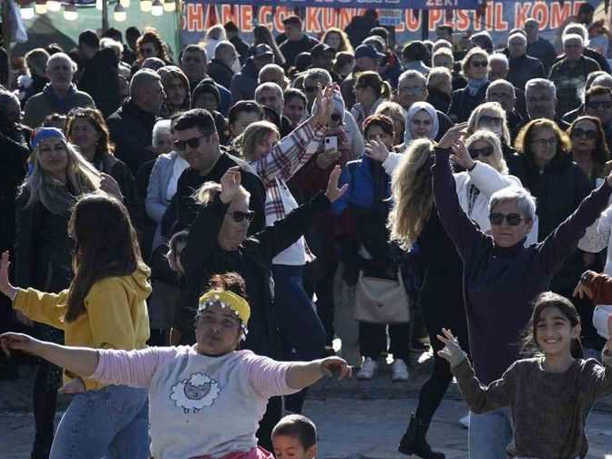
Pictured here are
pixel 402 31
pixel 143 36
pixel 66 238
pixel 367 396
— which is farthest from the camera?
pixel 402 31

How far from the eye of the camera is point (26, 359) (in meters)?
17.4

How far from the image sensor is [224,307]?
918cm

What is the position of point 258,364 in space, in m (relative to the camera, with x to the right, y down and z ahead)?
(-0.18, 0.50, 9.00)

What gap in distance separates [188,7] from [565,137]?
2616 cm

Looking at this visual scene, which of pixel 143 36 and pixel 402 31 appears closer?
pixel 143 36

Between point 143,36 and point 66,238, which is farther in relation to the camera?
point 143,36

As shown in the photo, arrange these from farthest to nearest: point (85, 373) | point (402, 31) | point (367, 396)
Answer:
1. point (402, 31)
2. point (367, 396)
3. point (85, 373)

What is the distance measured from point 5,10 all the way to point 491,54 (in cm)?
581

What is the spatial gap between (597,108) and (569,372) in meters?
8.95

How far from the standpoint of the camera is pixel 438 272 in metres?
14.0

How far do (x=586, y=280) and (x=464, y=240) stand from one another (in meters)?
0.66

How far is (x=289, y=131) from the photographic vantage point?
62.3 feet

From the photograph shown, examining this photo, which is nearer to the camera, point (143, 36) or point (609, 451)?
point (609, 451)

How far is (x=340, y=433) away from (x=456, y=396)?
1.70 meters

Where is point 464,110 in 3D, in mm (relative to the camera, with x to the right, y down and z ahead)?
(1454, -1094, 22555)

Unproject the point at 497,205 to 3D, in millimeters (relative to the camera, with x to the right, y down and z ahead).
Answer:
(884, -111, 11309)

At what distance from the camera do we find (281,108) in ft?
63.9

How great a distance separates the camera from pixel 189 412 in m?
8.89

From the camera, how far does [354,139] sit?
18650 mm

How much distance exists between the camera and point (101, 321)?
33.5 ft

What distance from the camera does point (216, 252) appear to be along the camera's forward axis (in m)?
11.3

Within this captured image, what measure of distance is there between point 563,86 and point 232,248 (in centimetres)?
1260
